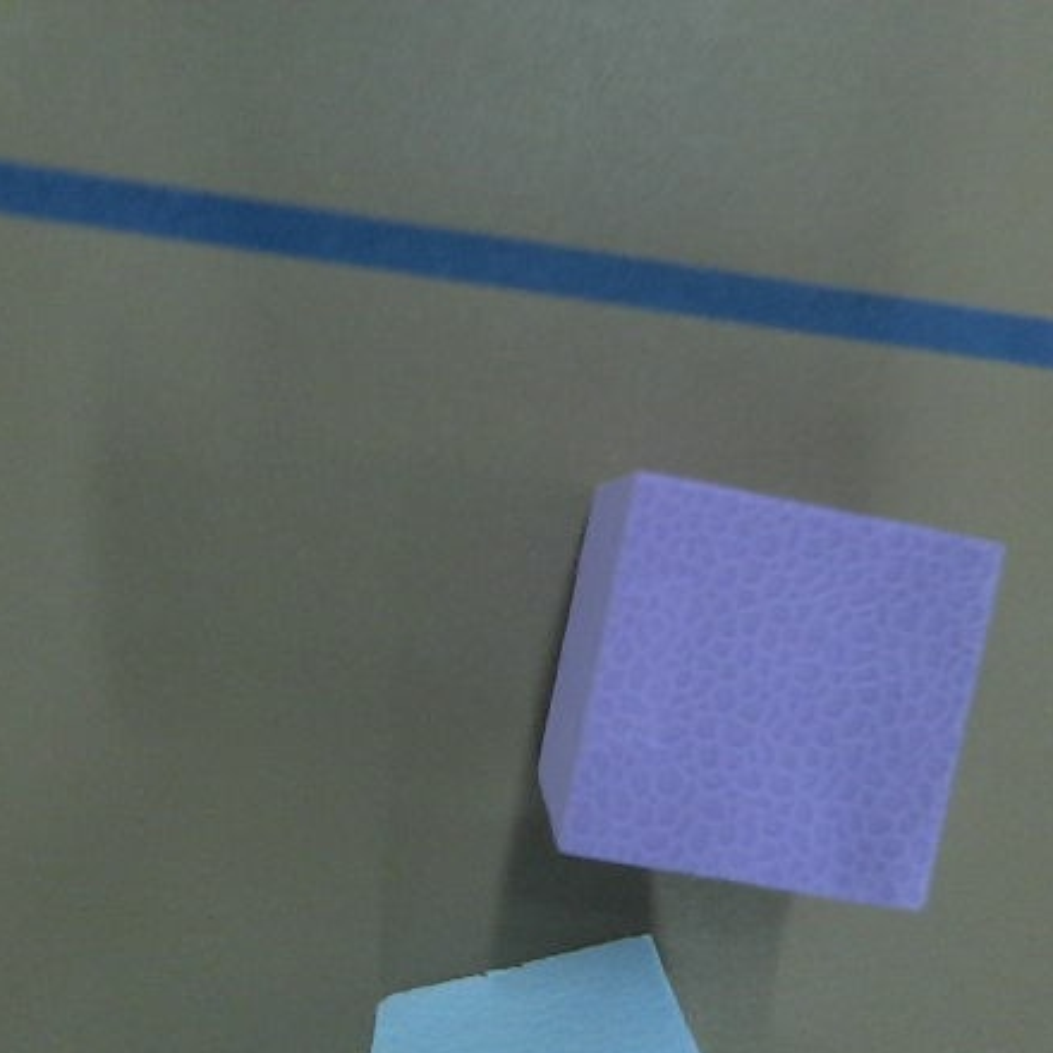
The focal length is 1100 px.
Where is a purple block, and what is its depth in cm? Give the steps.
Pixel: (769, 664)
Endpoints: (727, 877), (802, 504)
Apparent span = √((802 − 727)² + (877 − 504)²) = 380 px
Real span ≈ 6.0 cm
Distance from the camera = focal length × real span / apparent span = 1100 × 6.0 / 380 = 17.4 cm
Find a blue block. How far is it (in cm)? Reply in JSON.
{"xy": [565, 1051], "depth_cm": 19.5}
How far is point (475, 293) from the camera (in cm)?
22.6
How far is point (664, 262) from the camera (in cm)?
22.8
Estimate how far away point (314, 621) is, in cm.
22.9
